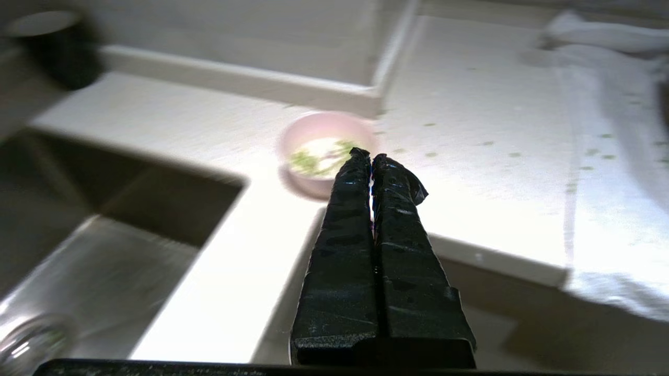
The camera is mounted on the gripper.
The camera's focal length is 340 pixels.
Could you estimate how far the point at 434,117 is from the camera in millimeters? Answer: 524 mm.
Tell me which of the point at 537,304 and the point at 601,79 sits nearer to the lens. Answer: The point at 537,304.
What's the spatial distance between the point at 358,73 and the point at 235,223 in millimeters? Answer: 269 mm.
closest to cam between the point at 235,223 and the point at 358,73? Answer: The point at 235,223.
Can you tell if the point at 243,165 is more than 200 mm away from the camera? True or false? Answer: True.
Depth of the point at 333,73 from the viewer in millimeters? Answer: 495 mm.
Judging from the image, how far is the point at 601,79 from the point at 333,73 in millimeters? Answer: 468 mm.
